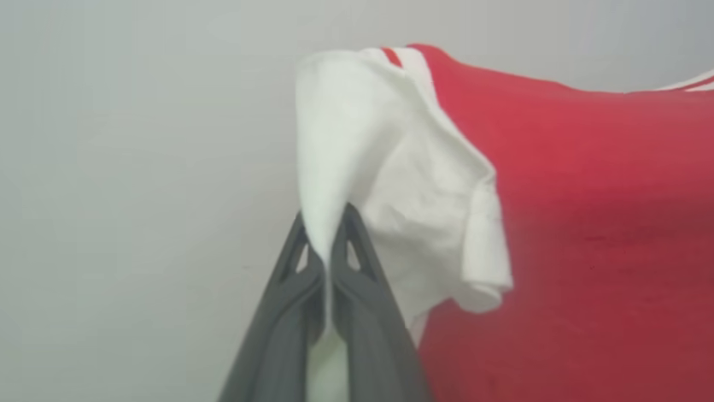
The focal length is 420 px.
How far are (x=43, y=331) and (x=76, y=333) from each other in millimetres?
30

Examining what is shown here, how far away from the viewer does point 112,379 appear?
43.5 centimetres

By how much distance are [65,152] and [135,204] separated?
0.070 metres

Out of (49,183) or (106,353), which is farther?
(106,353)

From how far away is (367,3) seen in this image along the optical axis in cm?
37.2

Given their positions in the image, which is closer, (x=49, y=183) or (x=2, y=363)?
(x=49, y=183)

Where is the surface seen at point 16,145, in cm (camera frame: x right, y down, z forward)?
(-28.1, -4.5, 32.9)

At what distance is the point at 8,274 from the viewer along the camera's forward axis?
1.201 feet

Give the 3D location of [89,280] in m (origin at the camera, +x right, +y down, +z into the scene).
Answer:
(-0.252, 0.074, 0.385)

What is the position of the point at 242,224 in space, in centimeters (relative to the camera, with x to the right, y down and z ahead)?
(-11.0, 2.2, 39.9)

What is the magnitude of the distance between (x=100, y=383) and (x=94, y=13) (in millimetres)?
368

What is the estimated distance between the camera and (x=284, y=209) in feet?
1.327

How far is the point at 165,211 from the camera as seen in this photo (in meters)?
0.377

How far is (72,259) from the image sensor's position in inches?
14.74

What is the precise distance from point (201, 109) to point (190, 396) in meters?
0.319

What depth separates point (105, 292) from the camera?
1.293 feet

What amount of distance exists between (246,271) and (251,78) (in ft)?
0.616

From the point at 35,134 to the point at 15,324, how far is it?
191 mm

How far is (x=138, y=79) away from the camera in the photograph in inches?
13.62

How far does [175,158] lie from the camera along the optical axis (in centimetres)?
36.8

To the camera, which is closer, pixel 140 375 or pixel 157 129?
pixel 157 129
